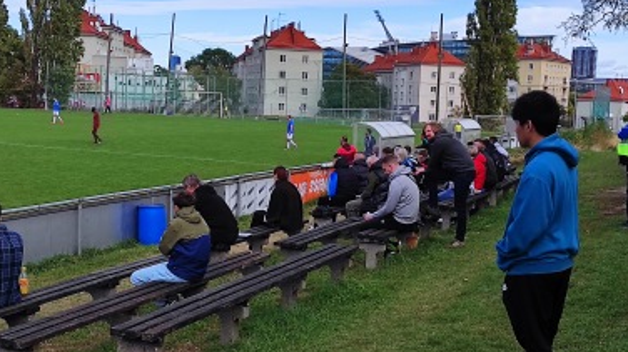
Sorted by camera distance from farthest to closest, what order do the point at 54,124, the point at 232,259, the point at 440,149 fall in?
the point at 54,124 > the point at 440,149 > the point at 232,259

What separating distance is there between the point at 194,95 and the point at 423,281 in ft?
216

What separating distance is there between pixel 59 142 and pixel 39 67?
49.4 metres

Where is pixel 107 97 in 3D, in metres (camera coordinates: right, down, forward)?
(-17.14, -6.51, 67.70)

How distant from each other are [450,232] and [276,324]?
5528 millimetres

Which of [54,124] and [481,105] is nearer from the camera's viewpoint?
[54,124]

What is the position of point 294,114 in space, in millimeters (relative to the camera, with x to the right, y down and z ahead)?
(-1841, -5889, 77998)

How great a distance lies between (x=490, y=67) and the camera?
5472cm

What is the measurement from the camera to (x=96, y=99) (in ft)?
251

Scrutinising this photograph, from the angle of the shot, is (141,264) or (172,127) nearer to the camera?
(141,264)

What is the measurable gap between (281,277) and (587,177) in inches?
539

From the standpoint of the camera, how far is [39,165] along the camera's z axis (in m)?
21.9

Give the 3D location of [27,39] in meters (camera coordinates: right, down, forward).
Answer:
(-26.81, -12.80, 76.32)

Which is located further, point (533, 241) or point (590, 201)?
point (590, 201)

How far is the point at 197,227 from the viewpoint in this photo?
7091mm

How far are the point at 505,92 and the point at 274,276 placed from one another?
1967 inches

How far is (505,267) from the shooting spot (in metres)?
4.24

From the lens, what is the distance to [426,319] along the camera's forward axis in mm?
6785

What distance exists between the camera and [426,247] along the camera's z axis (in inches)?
412

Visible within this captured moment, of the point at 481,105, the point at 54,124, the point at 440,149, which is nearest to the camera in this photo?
the point at 440,149

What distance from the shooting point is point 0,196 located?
15983 mm

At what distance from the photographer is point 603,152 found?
28.4m

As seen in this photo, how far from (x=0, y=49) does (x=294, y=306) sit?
7463 cm
